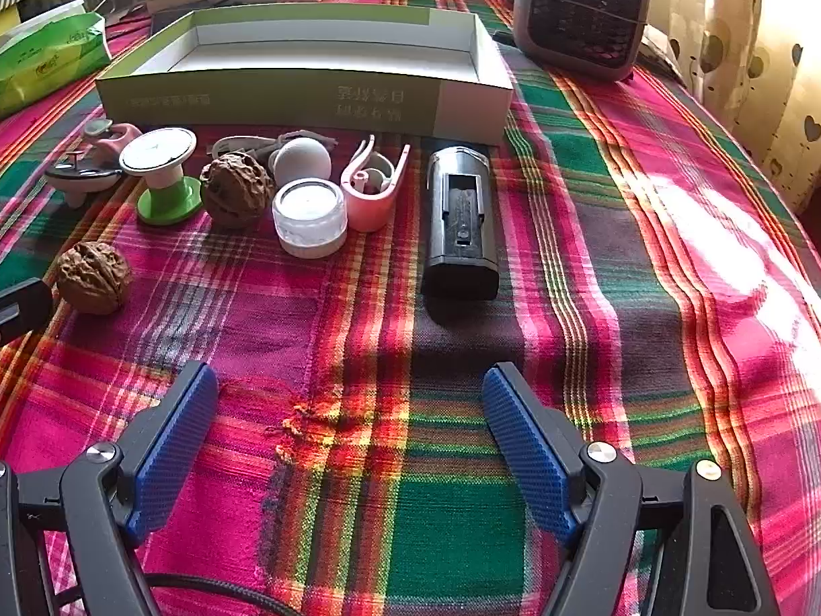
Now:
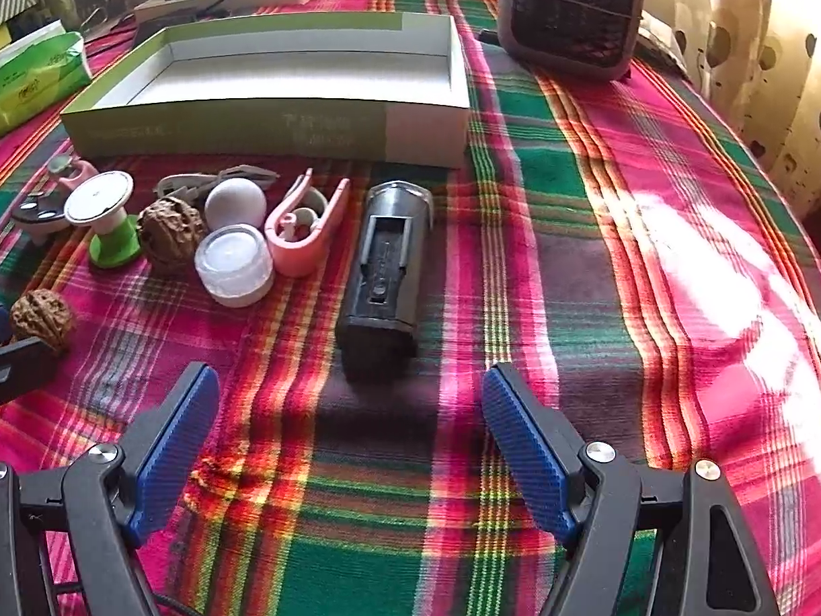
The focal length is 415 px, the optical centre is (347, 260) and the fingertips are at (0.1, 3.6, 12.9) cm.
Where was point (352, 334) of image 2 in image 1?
[441, 274]
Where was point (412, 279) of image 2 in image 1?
[489, 227]
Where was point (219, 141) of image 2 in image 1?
[263, 113]
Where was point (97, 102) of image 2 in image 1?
[135, 70]
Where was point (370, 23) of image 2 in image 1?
[397, 16]
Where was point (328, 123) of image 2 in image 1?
[382, 96]
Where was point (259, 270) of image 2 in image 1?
[340, 219]
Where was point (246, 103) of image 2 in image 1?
[300, 73]
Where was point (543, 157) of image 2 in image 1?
[569, 141]
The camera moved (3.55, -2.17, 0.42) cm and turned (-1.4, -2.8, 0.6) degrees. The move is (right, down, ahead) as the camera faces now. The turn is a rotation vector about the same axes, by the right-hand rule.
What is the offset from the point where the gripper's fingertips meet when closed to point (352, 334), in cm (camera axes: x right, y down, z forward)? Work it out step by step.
Match in image 1: (441, 274)
Lens distortion: small
Without the rotation = (441, 274) rotated by (1.4, 2.8, -0.6) degrees = (463, 263)
Parallax in x = 463 - 352 = 111 px
Pixels from centre = 463 - 347 = 116 px
Depth = (focal length * move right - pixels from centre * move ahead) / parallax = (415 * 3.55 - 116 * 0.42) / 111 = (1473.25 - 48.72) / 111 = 1424.53 / 111 = 12.8 cm
Right of the camera = (x - centre x) * depth / focal length = (352 - 347) * 12.8 / 415 = 0.2 cm
Down from the camera = (y - centre y) * depth / focal length = (334 - 260) * 12.8 / 415 = 2.3 cm
Offset = (right, down, depth) - fingertips = (0.2, 2.3, 12.8) - (0.1, 3.6, 12.9) = (0.1, -1.3, -0.1) cm
Would closing now pinch that exact spot? maybe
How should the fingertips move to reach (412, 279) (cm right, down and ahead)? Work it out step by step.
Match in image 1: (489, 227)
Lens distortion: small
Without the rotation = (489, 227) rotated by (1.4, 2.8, -0.6) degrees = (512, 214)
Parallax in x = 512 - 412 = 100 px
Pixels from centre = 512 - 347 = 165 px
Depth = (focal length * move right - pixels from centre * move ahead) / parallax = (415 * 3.55 - 165 * 0.42) / 100 = (1473.25 - 69.3) / 100 = 1403.95 / 100 = 14.0 cm
Right of the camera = (x - centre x) * depth / focal length = (412 - 347) * 14.0 / 415 = 2.2 cm
Down from the camera = (y - centre y) * depth / focal length = (279 - 260) * 14.0 / 415 = 0.6 cm
Offset = (right, down, depth) - fingertips = (2.2, 0.6, 14.0) - (0.1, 3.6, 12.9) = (2.1, -3.0, 1.1) cm
Would closing now pinch that exact spot? no
